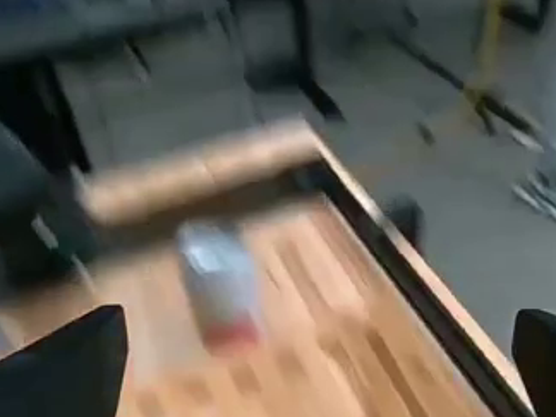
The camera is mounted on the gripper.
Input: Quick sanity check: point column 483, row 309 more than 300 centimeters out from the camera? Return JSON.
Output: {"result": false}
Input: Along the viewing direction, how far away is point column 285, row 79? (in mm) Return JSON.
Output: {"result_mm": 2815}
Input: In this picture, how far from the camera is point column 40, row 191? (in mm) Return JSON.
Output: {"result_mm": 579}
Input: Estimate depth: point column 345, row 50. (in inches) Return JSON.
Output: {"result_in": 120.0}
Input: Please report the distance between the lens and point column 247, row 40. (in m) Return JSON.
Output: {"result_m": 3.170}
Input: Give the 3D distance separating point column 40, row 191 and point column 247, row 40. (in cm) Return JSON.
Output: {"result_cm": 275.3}
